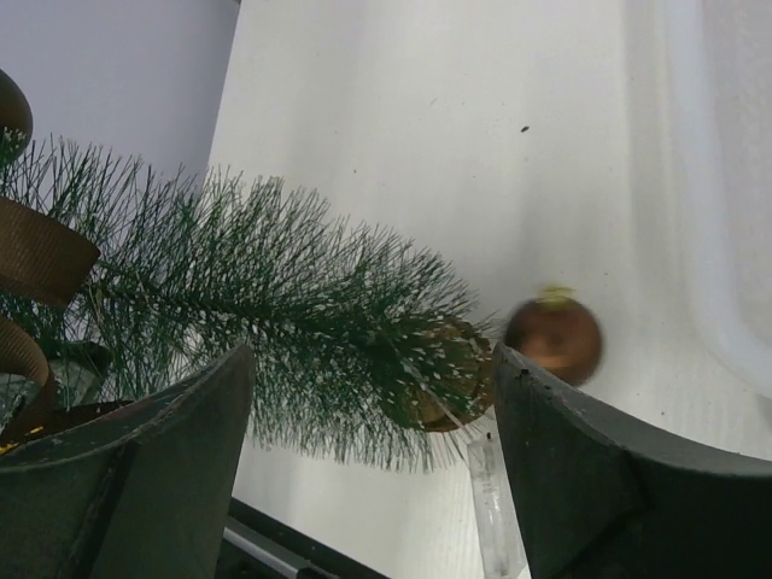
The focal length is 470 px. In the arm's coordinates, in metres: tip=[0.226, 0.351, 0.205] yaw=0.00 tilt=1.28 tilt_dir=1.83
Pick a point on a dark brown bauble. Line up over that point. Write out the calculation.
Dark brown bauble: at (553, 331)
Going straight down, the gripper lands at: (576, 401)
Gap right in the image ≈ 0.003 m
Gap up in the image ≈ 0.037 m
Image right, in the arm's axes = (cos(yaw), sin(yaw)) = (cos(0.00), sin(0.00)) = (1.000, 0.000)
Image up, in the arm's axes = (-sin(yaw), cos(yaw)) = (0.000, 1.000)
Move = gap right * image right + gap up * image up = 0.003 * (1.000, 0.000) + 0.037 * (0.000, 1.000) = (0.003, 0.037) m
Target = tip + move = (0.226, 0.351) + (0.003, 0.037) = (0.229, 0.388) m
Distance to move = sqrt(0.003^2 + 0.037^2) = 0.037 m
Lined up to begin with (within 0.02 m)? 0.037 >= 0.02, so no
